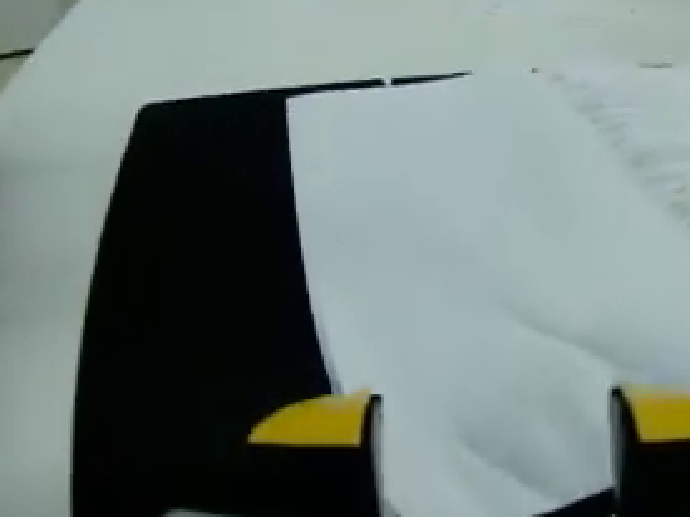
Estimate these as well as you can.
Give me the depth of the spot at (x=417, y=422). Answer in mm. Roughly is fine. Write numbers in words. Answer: One hundred ninety-two millimetres.
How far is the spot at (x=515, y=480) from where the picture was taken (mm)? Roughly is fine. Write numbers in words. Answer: One hundred seventy-one millimetres.
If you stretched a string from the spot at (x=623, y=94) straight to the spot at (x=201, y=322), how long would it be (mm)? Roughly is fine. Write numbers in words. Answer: Three hundred twenty-seven millimetres.
